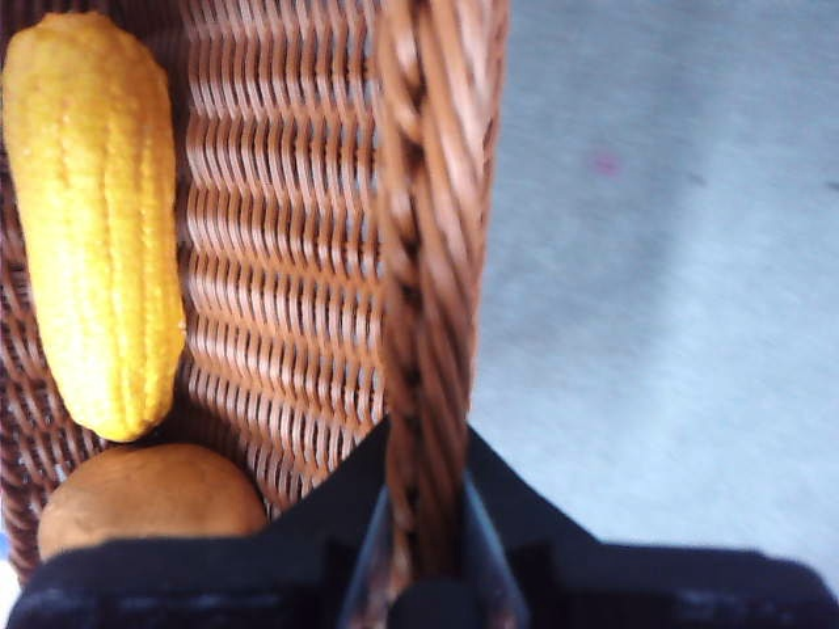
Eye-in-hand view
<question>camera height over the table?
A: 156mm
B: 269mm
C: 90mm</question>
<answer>B: 269mm</answer>
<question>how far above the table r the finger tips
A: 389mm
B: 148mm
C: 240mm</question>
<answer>B: 148mm</answer>
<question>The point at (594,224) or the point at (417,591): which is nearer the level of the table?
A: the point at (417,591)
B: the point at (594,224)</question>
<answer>B: the point at (594,224)</answer>
